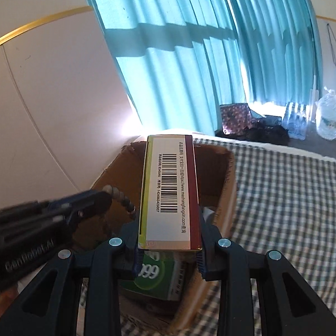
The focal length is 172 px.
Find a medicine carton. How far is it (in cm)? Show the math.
Pixel: (169, 190)
Opposite edges: (141, 192), (197, 192)
Span in the image = 197 - 141 = 56 px
Physical span ≈ 3.1 cm
Depth = focal length * physical span / span in the image = 172 * 3.1 / 56 = 9.5 cm
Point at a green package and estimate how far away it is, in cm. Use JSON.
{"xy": [162, 276], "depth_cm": 18.8}
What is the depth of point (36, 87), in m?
0.322
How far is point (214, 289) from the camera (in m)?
0.219
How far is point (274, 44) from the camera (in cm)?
116.0
